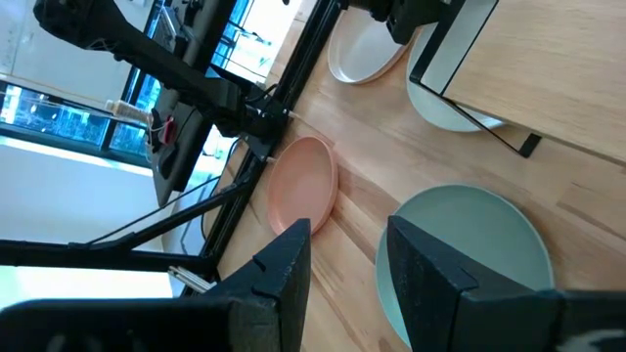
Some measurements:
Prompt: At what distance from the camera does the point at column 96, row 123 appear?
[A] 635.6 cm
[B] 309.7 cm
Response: [B] 309.7 cm

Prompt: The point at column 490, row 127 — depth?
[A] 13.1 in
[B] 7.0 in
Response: [A] 13.1 in

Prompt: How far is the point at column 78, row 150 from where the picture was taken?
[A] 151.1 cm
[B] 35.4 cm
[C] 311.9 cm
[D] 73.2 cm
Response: [C] 311.9 cm

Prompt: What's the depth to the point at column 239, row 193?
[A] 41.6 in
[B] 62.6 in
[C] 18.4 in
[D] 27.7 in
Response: [D] 27.7 in

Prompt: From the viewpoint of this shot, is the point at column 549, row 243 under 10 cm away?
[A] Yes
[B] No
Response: [B] No

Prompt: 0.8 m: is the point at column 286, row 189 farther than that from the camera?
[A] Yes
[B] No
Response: [B] No

